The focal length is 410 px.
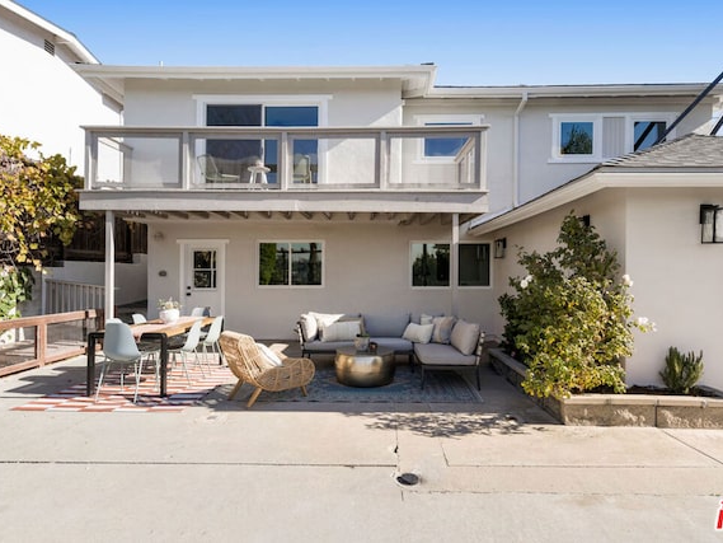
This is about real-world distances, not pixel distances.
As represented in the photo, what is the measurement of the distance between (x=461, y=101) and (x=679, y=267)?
21.6ft

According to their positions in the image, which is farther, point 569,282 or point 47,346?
point 47,346

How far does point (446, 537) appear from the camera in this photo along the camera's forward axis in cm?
253

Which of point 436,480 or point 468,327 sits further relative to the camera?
point 468,327

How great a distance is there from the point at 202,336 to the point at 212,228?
3357 mm

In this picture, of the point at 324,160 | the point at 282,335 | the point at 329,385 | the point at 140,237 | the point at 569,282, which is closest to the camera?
the point at 569,282

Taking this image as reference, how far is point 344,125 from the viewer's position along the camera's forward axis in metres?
9.29

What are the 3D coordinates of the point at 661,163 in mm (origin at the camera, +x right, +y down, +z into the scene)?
(3397, -1224, 4567)

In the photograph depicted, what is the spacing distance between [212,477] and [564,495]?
2693 mm

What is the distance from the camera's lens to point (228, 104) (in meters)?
9.37

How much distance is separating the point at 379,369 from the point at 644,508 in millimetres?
3380

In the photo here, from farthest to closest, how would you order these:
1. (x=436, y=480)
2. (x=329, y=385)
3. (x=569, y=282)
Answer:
(x=329, y=385) > (x=569, y=282) > (x=436, y=480)

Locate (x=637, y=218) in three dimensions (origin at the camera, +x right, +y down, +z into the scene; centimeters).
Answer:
(324, -63, 475)

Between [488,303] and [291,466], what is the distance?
7244 millimetres

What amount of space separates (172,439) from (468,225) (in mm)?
7730

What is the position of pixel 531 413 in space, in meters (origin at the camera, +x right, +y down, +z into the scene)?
(1.99, 1.66, 4.74)

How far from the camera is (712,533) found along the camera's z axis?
2548mm

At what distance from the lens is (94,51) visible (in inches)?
581

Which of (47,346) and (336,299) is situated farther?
(336,299)

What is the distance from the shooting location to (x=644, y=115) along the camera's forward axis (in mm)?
9695

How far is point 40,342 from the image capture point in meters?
6.68

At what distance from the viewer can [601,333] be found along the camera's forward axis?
14.6ft

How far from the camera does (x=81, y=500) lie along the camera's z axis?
2.95 metres
